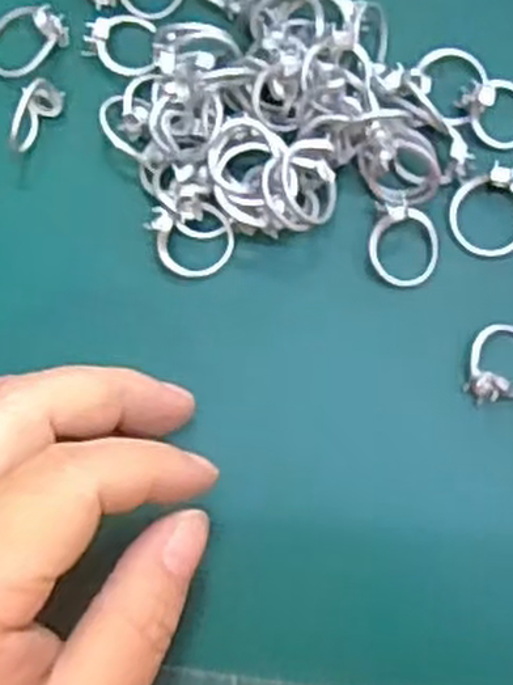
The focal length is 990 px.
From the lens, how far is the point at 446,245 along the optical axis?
28.0 centimetres

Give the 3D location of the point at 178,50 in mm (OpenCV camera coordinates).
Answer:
(-22, -82, 271)

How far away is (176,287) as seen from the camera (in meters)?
0.278

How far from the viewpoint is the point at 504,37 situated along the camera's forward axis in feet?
0.956

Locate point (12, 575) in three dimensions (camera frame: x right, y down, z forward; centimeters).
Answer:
(-5.0, 4.7, 20.5)

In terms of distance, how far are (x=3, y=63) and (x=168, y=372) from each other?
0.103 m

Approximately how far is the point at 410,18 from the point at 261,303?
97 mm

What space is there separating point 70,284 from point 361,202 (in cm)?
8.6

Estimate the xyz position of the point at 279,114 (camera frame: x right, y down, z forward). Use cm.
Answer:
(0.6, -6.4, 27.6)

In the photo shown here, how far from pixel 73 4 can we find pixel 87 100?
0.030 meters

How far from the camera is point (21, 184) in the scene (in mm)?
282

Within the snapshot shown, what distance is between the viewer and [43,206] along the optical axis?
0.281 metres

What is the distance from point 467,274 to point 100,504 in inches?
4.88

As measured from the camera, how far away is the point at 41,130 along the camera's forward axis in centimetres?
28.2

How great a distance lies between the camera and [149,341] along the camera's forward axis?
277 mm

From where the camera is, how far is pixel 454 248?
0.281m

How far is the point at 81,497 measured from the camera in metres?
0.216

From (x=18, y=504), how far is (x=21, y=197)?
0.106 meters
